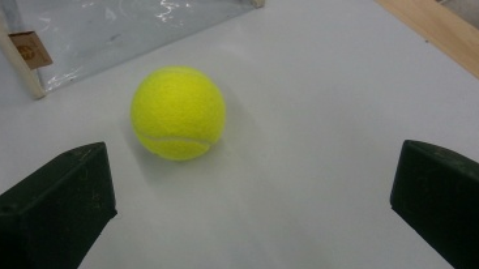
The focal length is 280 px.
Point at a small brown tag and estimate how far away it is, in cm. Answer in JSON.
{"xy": [31, 50], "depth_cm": 21.7}
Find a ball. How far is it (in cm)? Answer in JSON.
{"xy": [178, 112], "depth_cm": 17.4}
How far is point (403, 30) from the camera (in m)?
0.30
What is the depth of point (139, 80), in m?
0.26
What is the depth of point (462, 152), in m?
0.23
